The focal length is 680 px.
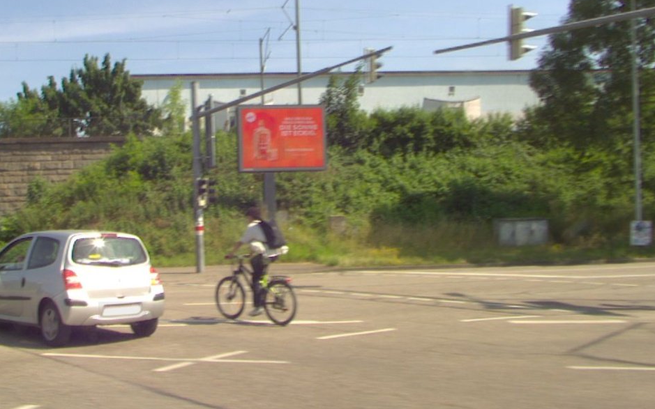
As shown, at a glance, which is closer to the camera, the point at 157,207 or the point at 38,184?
the point at 157,207

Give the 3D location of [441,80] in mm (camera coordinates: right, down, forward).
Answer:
(10490, -11350, 68984)

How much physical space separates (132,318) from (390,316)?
4937 mm

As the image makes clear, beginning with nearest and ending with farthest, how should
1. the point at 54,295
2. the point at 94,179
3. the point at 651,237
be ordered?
1. the point at 54,295
2. the point at 651,237
3. the point at 94,179

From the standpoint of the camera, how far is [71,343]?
789 centimetres

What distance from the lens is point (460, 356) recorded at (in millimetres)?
8334

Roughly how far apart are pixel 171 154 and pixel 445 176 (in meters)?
13.5

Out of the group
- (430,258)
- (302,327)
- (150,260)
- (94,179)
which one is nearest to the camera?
(150,260)

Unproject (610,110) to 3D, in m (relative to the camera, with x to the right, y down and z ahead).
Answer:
(10.60, -3.44, 28.89)

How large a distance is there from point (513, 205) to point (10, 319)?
92.7 feet

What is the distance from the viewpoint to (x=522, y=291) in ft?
52.0

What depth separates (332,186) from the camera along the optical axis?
32898 millimetres

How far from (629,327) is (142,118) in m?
46.3

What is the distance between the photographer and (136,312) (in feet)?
27.6

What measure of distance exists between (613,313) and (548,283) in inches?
200

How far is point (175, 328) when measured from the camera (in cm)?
1005

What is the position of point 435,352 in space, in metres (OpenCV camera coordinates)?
(1.25, 1.71, 8.50)

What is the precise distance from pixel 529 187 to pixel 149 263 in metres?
29.6

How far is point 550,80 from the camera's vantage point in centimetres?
2981

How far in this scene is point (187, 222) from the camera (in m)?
28.1

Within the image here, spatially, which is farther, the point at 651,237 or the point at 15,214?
the point at 15,214

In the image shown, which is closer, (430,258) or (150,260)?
(150,260)

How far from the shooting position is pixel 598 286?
55.7 feet
